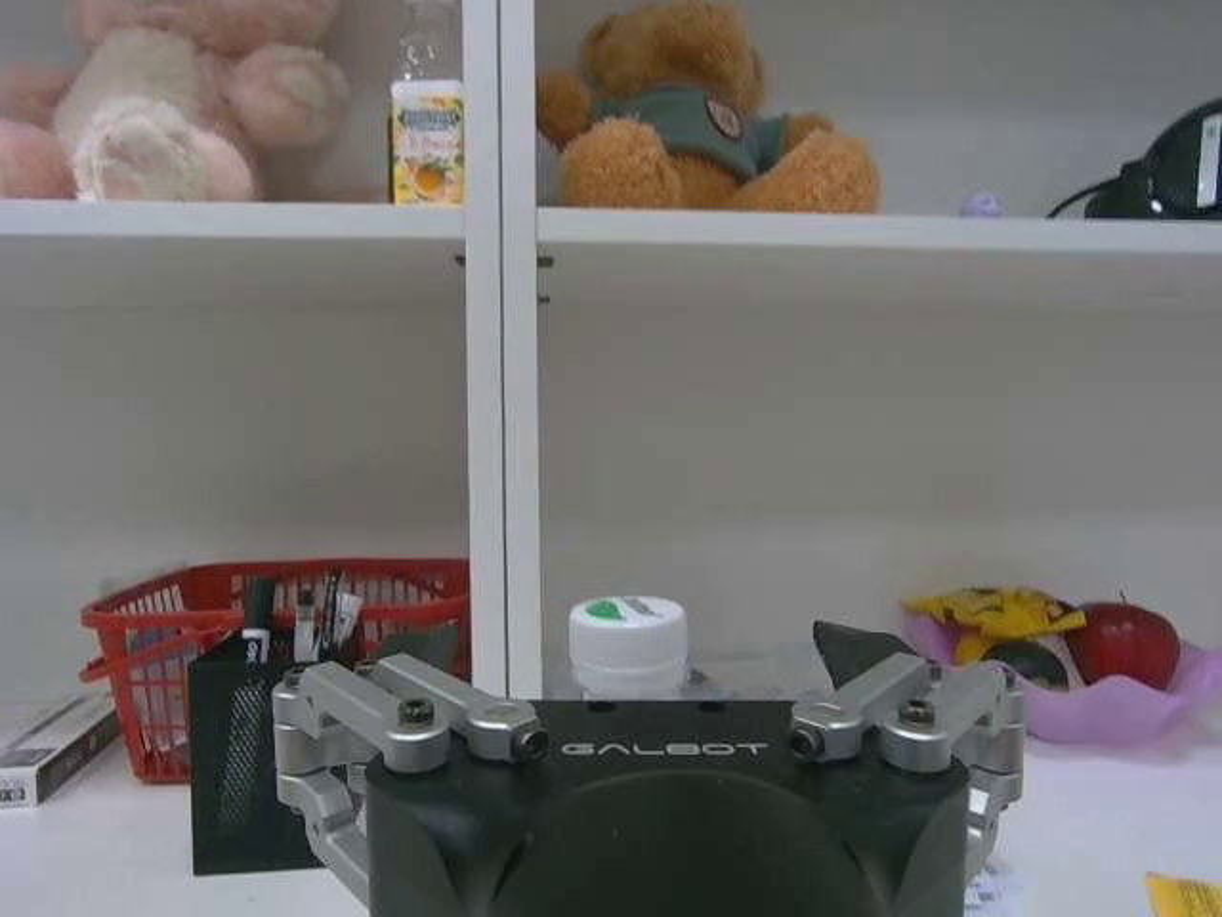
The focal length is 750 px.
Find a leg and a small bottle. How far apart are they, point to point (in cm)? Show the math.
Leg: pixel (617, 167), depth ≈ 41.2 cm
Small bottle: pixel (426, 94), depth ≈ 42.3 cm
Difference in the image plane ≈ 11.8 cm
Depth difference = 42.3 − 41.2 = 1.1 cm
Straight-line distance = √(difference in the image plane² + depth difference²) = √(11.8² + 1.1²) = 11.9 cm
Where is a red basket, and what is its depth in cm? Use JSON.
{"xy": [155, 625], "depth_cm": 44.7}
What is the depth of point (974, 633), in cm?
59.2
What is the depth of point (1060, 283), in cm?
52.9
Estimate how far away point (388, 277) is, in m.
0.496
